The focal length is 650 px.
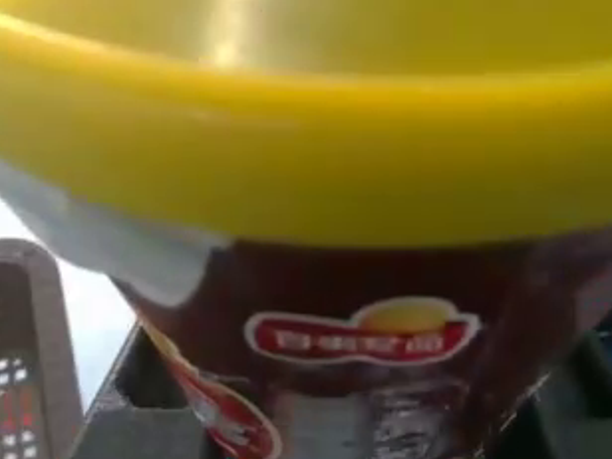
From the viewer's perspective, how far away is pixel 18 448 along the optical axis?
14.57 inches

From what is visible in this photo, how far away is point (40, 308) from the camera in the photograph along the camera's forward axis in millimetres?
345

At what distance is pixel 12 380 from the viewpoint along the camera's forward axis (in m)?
0.393

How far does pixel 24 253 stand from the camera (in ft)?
1.198
